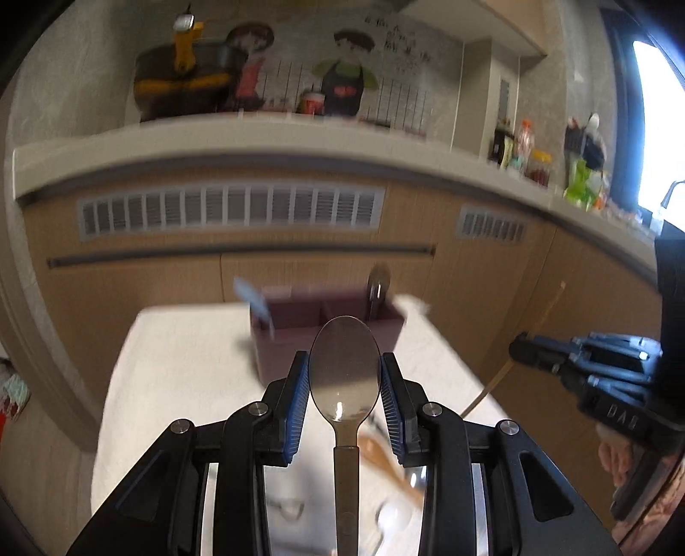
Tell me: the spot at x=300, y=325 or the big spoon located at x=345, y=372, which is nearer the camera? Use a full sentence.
From the camera's viewpoint, the closer of the spot at x=300, y=325 and the big spoon located at x=345, y=372 is the big spoon located at x=345, y=372.
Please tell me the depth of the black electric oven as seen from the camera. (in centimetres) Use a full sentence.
This image doesn't seem to have a black electric oven in it.
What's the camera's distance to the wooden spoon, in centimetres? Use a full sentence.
The wooden spoon appears at a camera distance of 23.8 centimetres.
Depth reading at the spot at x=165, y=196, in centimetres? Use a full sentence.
The camera sees the spot at x=165, y=196 at a depth of 33.8 centimetres.
